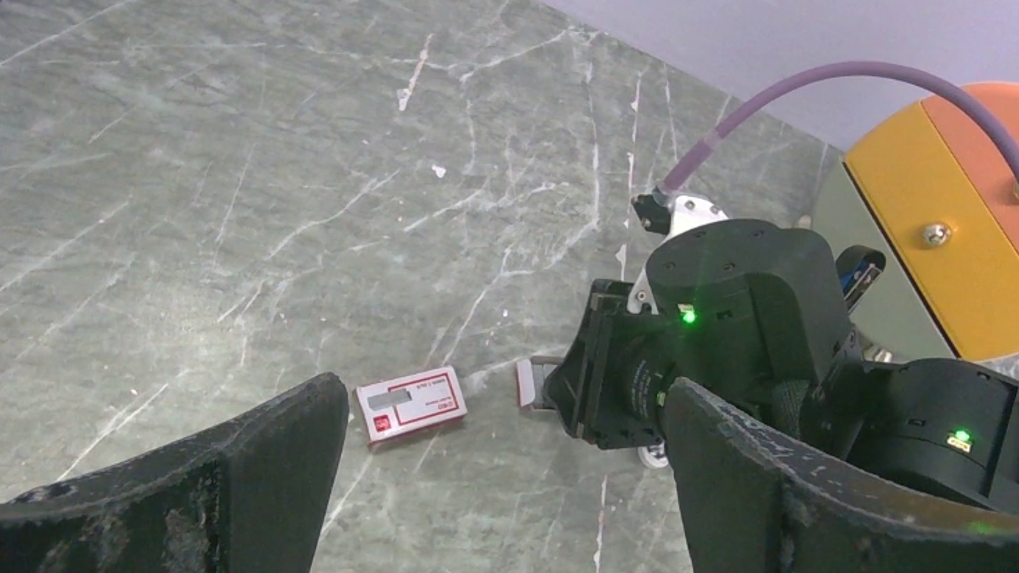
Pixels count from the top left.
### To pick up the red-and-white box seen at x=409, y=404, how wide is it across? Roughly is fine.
4cm.

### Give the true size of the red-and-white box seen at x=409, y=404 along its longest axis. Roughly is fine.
7cm.

